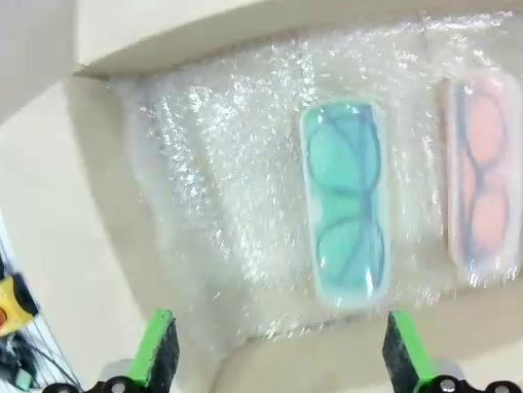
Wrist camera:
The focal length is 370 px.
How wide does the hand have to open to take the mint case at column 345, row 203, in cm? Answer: 5.4
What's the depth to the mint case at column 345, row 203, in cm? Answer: 25.8
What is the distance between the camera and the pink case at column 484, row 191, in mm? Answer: 256
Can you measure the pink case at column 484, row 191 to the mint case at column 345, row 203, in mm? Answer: 110
